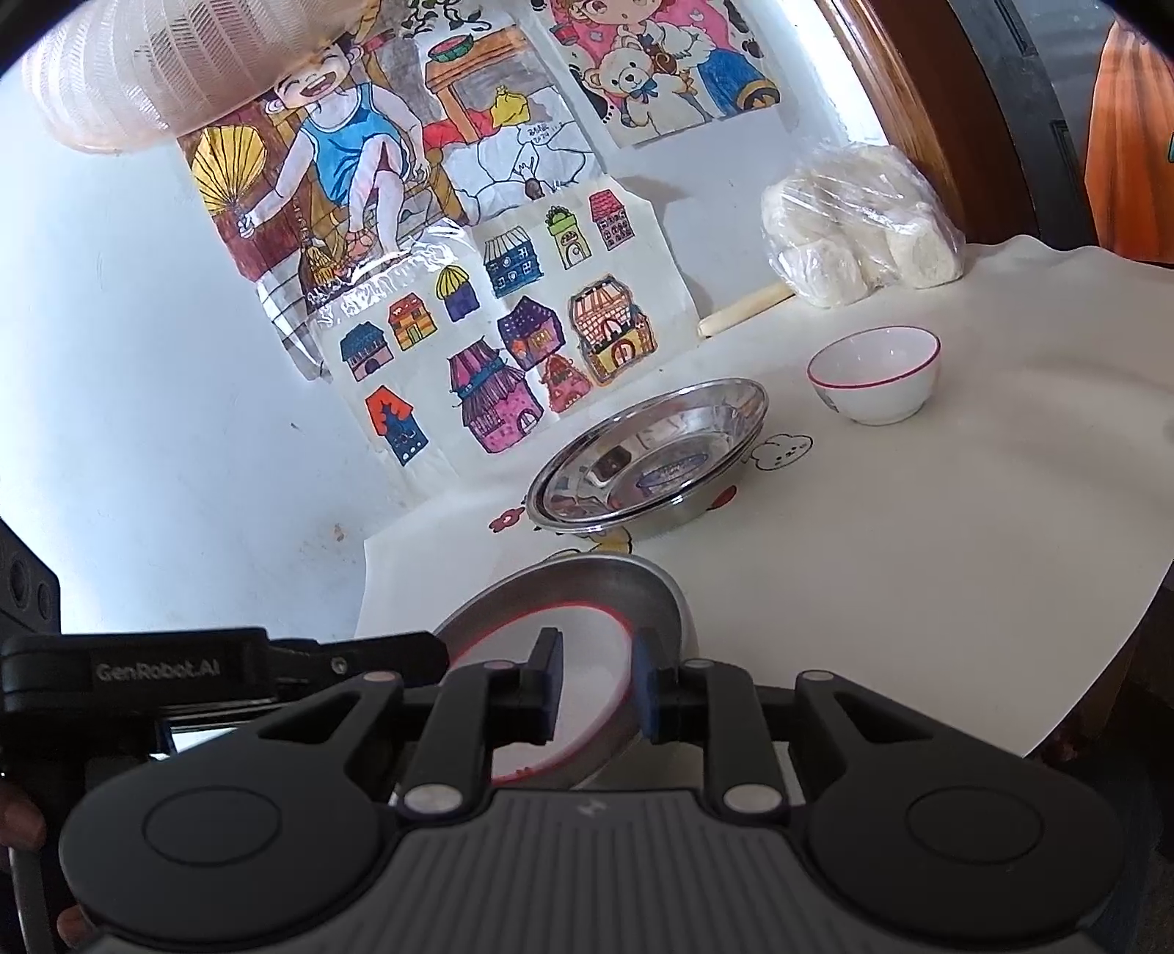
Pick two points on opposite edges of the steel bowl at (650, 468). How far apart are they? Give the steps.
Real size: about 15.0 cm
Edge pixels: (531, 517), (763, 421)
Size in pixels = sqrt((763 - 531)^2 + (517 - 421)^2) = 251 px
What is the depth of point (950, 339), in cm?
33.4
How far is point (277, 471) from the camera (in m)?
0.496
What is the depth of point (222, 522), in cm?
48.9
